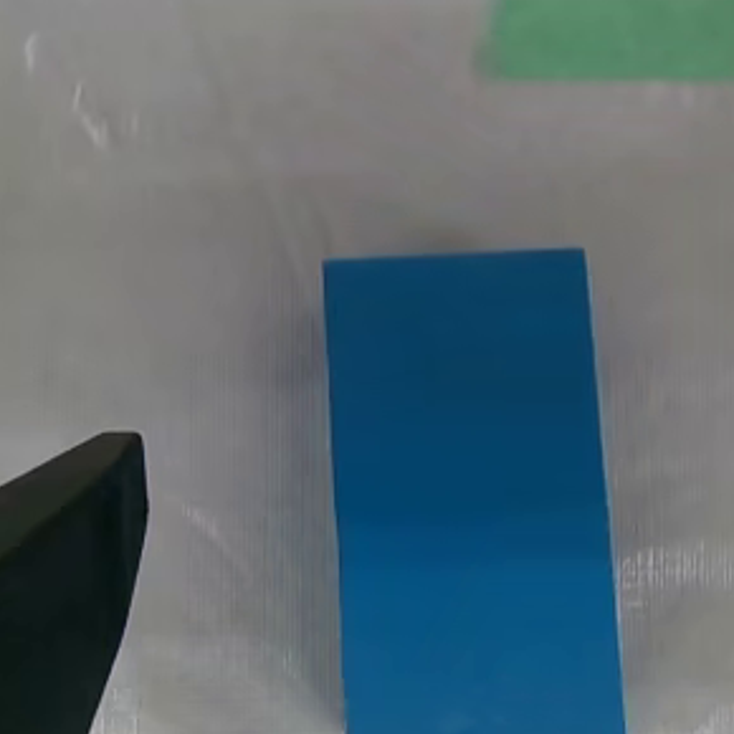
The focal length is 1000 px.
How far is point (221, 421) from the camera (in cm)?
18.1
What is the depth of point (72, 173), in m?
0.187
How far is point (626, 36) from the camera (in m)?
0.193
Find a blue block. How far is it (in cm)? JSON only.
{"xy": [472, 494], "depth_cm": 14.4}
